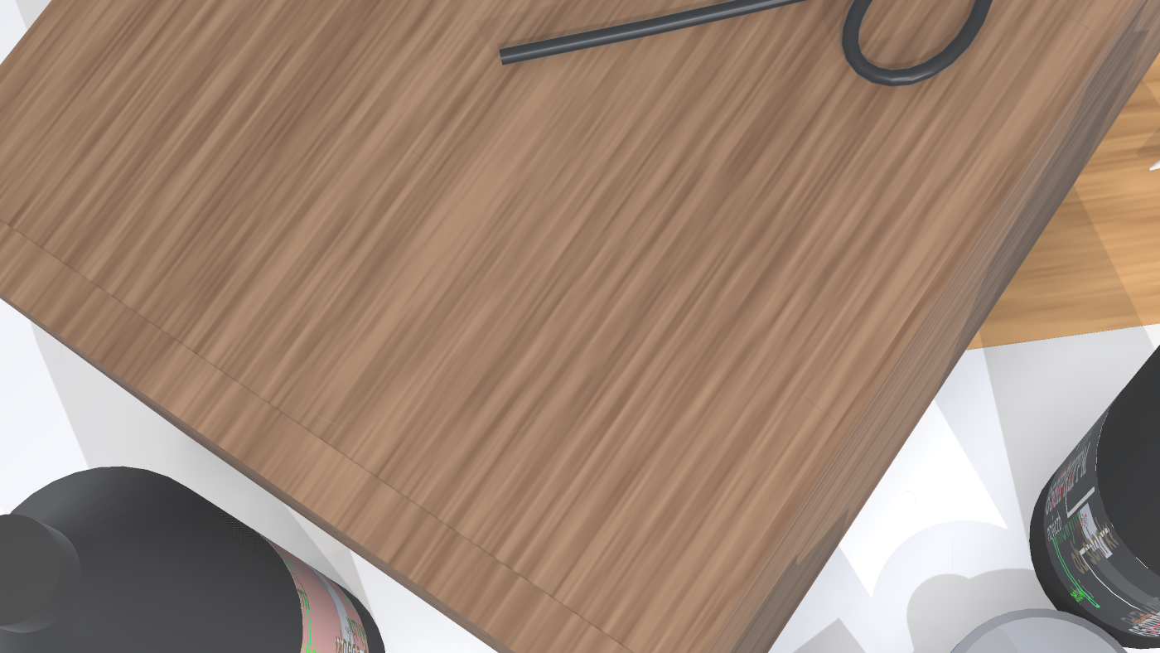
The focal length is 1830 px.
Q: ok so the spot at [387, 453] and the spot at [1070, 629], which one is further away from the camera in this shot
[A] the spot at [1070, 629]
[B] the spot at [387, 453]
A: [A]
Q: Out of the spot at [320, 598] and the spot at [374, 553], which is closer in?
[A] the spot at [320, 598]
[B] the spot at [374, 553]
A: [B]
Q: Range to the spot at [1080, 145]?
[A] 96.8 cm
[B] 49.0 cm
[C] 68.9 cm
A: [C]
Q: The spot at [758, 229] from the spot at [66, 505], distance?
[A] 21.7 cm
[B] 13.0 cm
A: [A]
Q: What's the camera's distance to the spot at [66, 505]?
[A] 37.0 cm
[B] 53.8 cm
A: [B]
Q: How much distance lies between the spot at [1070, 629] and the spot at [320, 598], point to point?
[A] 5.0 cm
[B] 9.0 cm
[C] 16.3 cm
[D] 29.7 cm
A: [D]
